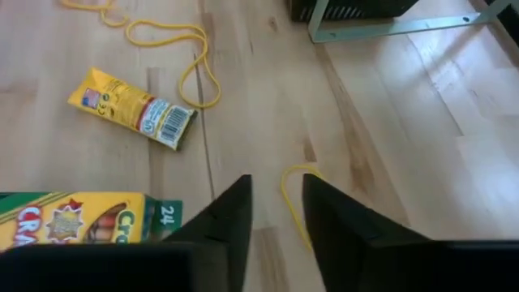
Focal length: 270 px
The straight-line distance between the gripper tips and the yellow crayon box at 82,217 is 0.13m.
